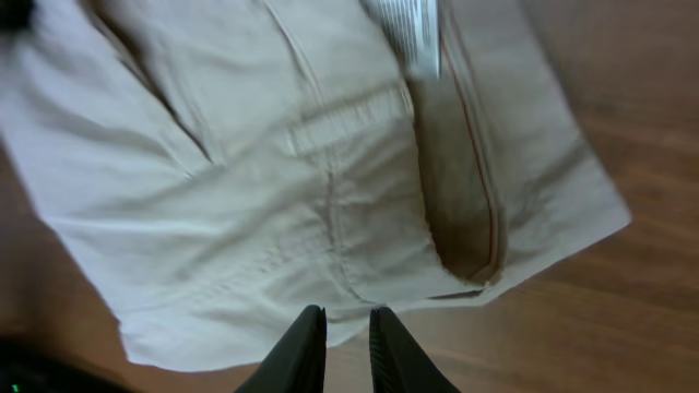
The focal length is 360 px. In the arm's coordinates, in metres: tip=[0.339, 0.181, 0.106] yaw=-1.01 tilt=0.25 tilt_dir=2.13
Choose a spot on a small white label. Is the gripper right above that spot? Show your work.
Small white label: pixel (410, 32)
Spot straight below the gripper: (398, 175)
Offset right in the picture ≈ 0.000 m
Offset up in the picture ≈ 0.072 m
Picture right, in the arm's axes = (cos(yaw), sin(yaw)) = (cos(-1.01), sin(-1.01)) = (0.532, -0.847)
Picture up, in the arm's axes = (-sin(yaw), cos(yaw)) = (0.847, 0.532)
Move = offset right · picture right + offset up · picture up = 0.000 · (0.532, -0.847) + 0.072 · (0.847, 0.532) = (0.061, 0.038) m
New position = tip + move = (0.339, 0.181) + (0.061, 0.038) = (0.400, 0.219) m
Length of the move = √(0.061² + 0.038²) = 0.072 m
Lined up (within 0.02 m)? 0.072 ≥ 0.02, so no
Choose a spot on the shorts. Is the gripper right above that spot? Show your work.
Shorts: pixel (273, 187)
Spot straight below the gripper: (398, 175)
Offset right in the picture ≈ -0.076 m
Offset up in the picture ≈ -0.015 m
Picture right, in the arm's axes = (cos(yaw), sin(yaw)) = (cos(-1.01), sin(-1.01)) = (0.532, -0.847)
Picture up, in the arm's axes = (-sin(yaw), cos(yaw)) = (0.847, 0.532)
Move = offset right · picture right + offset up · picture up = -0.076 · (0.532, -0.847) + (-0.015) · (0.847, 0.532) = (-0.053, 0.056) m
New position = tip + move = (0.339, 0.181) + (-0.053, 0.056) = (0.286, 0.237) m
Length of the move = √((-0.053)² + 0.056²) = 0.077 m
Lined up (within 0.02 m)? 0.077 ≥ 0.02, so no
